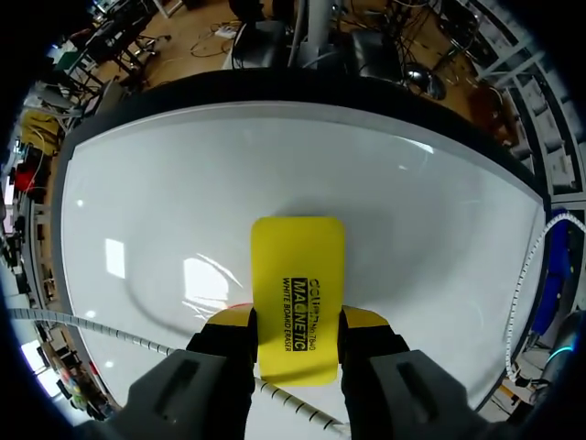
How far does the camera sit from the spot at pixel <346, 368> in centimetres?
approx. 6 centimetres
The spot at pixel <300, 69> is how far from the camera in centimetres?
approx. 13 centimetres
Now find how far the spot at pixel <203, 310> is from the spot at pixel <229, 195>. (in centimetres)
approx. 9 centimetres
